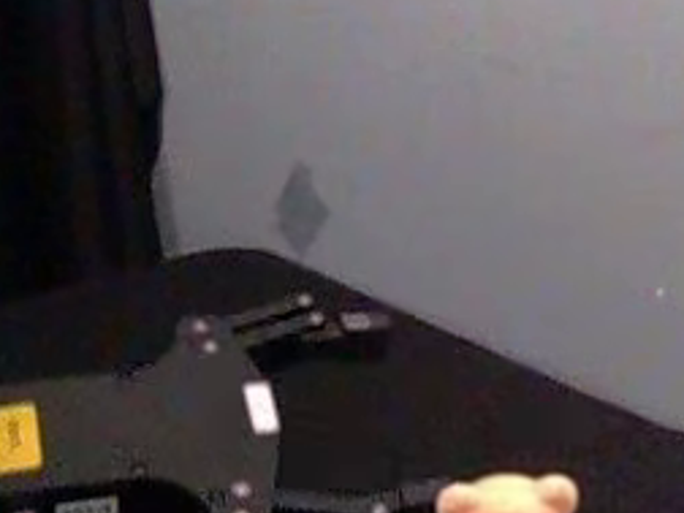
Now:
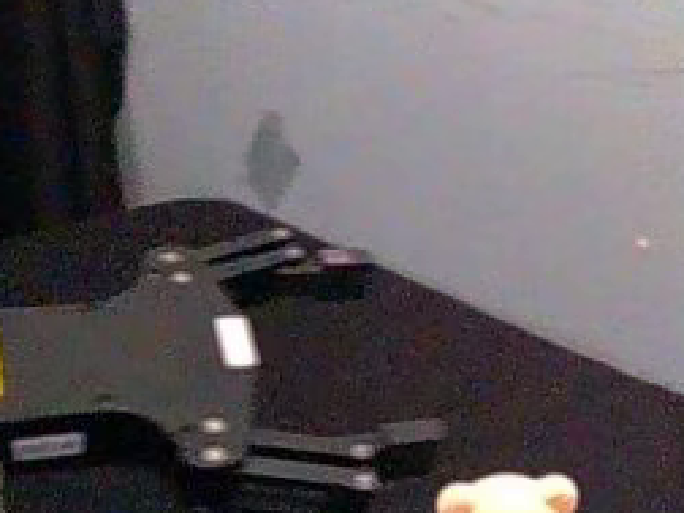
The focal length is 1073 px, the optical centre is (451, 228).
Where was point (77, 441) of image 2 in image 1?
[113, 505]
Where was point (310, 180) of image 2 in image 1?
[339, 229]
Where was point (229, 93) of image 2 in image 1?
[260, 145]
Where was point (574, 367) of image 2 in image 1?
[594, 412]
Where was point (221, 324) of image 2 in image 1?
[247, 391]
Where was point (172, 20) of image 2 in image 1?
[204, 75]
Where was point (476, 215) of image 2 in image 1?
[498, 263]
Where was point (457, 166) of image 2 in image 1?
[479, 216]
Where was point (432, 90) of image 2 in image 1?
[454, 143]
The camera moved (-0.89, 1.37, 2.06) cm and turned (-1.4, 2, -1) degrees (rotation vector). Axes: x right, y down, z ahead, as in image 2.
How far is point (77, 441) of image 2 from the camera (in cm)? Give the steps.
Match in image 1: (113, 505)
Lens distortion: small
Without the rotation = (113, 505) rotated by (1.4, -2, 1) degrees = (69, 474)
Disparity in y = 474 − 441 = 33 px
Pixels from centre = 474 − 228 = 246 px
Depth = (focal length × move down − pixels from centre × move ahead) / disparity = (1073 × 1.37 − 246 × 2.06) / 33 = (1470.01 − 506.76) / 33 = 963.25 / 33 = 29.2 cm
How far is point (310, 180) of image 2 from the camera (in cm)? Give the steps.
Match in image 1: (339, 229)
Lens distortion: small
Without the rotation = (339, 229) rotated by (1.4, -2, 1) degrees = (301, 200)
Disparity in y = 200 − 180 = 20 px
Pixels from centre = 200 − 228 = -28 px
Depth = (focal length × move down − pixels from centre × move ahead) / disparity = (1073 × 1.37 − (-28) × 2.06) / 20 = (1470.01 − (-57.68)) / 20 = 1527.69 / 20 = 76.4 cm
